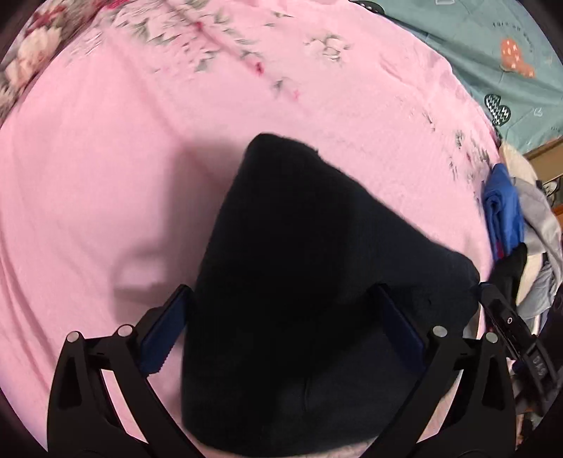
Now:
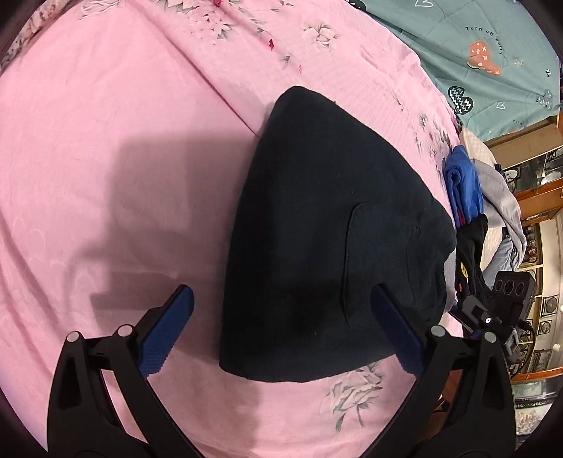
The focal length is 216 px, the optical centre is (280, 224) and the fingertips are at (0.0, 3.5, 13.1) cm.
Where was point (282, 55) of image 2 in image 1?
[273, 80]
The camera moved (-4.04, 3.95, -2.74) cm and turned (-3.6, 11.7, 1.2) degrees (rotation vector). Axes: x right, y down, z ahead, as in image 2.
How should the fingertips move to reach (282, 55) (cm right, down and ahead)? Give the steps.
In image 1: (273, 80)
Lens distortion: large, but it has little effect on this depth
Without the rotation = (273, 80) rotated by (3.6, -11.7, -1.2) degrees = (223, 55)
Shift in x = 223 - 282 = -59 px
Pixels from centre = 223 - 280 = -57 px
Depth = (focal length * move right - pixels from centre * move ahead) / shift = (216 * (-4.04) - (-57) * (-2.74)) / (-59) = (-872.64 - 156.18) / (-59) = -1028.82 / (-59) = 17.4 cm
Right of the camera: about 0.2 cm
Down from the camera: about -17.5 cm
Offset = (right, down, depth) - fingertips = (0.2, -17.5, 17.4) - (0.0, 3.5, 13.1) = (0.2, -21.0, 4.3) cm
Between the fingers? no
